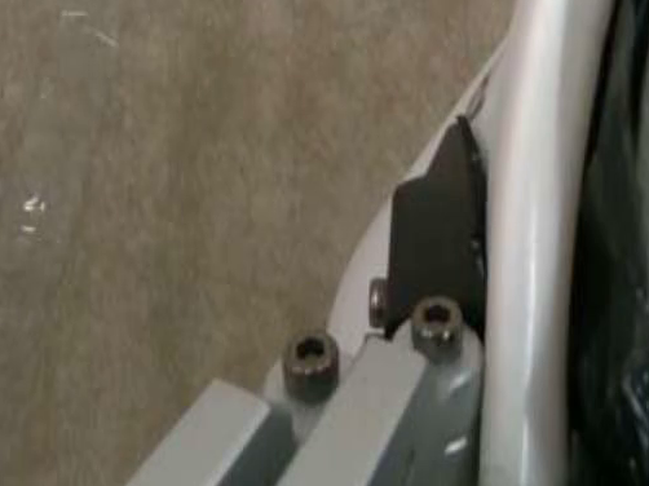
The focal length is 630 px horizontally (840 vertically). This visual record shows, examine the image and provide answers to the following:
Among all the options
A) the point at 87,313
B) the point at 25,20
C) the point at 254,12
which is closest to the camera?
the point at 87,313

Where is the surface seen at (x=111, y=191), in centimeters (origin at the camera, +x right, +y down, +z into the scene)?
(-16.6, -3.2, 53.7)

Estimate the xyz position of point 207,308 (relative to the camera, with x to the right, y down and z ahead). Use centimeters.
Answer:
(-8.9, 3.7, 52.5)

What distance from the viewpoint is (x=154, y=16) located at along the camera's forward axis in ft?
1.937

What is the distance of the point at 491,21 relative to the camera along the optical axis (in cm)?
67.7

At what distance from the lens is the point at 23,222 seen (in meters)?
0.516

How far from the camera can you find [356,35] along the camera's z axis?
0.632 m

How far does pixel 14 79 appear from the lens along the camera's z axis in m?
0.548

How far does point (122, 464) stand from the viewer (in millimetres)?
482

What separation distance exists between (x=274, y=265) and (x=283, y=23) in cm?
18.7

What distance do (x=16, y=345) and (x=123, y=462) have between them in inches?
3.85

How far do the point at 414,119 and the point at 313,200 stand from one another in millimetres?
125

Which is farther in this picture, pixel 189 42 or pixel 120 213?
pixel 189 42

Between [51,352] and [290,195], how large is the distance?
7.86 inches

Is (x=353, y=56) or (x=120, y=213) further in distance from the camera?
(x=353, y=56)

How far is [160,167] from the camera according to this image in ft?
1.806

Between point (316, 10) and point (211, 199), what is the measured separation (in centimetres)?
18.6

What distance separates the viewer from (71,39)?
22.34 inches

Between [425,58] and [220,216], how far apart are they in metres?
0.246

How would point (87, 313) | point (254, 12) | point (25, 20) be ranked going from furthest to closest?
point (254, 12) → point (25, 20) → point (87, 313)

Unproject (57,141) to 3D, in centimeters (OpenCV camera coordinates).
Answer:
(-20.9, -6.2, 54.0)

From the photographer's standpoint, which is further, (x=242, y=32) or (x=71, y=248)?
(x=242, y=32)

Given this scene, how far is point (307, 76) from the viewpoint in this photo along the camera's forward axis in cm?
60.6
